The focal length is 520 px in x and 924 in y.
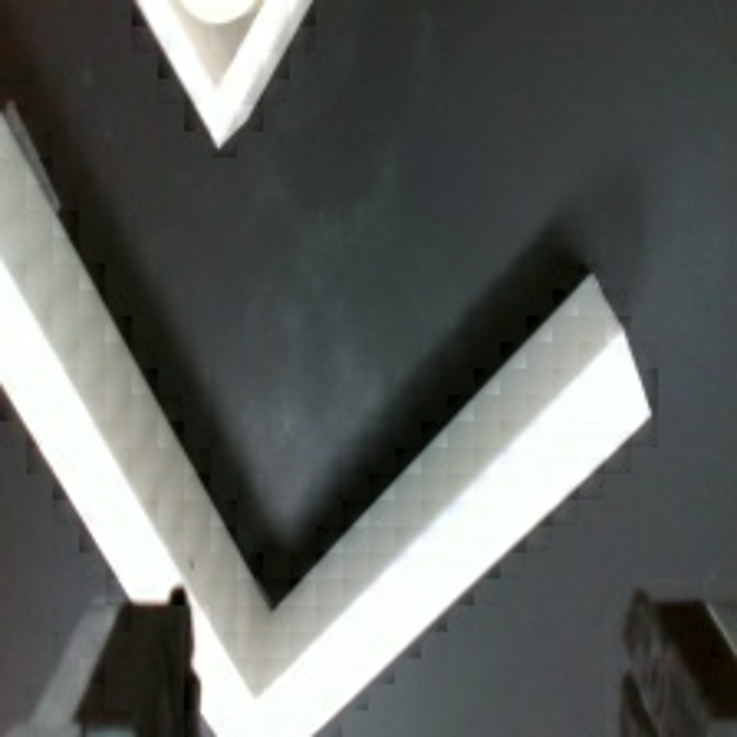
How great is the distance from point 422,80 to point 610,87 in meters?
0.061

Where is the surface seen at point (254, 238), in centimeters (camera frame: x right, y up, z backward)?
(-4.3, 2.5, -18.6)

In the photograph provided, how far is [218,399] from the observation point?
20.1cm

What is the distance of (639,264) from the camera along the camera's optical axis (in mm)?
183

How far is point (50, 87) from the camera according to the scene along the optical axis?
176mm

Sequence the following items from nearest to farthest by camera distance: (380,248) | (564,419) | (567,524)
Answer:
(564,419) → (380,248) → (567,524)

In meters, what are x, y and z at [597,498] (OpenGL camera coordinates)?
(0.088, -0.030, -0.205)

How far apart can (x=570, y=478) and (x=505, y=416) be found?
0.024m

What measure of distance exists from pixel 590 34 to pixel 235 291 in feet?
0.428

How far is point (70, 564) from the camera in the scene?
8.78 inches

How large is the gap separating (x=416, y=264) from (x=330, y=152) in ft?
0.123

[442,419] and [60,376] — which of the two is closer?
[60,376]

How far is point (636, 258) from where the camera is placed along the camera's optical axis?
0.599ft

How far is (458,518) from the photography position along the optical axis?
17.6 cm

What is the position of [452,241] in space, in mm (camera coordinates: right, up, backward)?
(28, 24, -184)

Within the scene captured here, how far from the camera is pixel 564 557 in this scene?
0.696 ft

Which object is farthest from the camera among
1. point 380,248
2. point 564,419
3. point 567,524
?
point 567,524

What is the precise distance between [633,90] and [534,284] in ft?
0.153

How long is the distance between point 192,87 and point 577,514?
0.540 ft

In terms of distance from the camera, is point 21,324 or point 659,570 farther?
point 659,570

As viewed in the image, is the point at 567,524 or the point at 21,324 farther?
the point at 567,524

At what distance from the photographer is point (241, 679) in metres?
0.198

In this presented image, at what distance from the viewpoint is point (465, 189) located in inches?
7.07
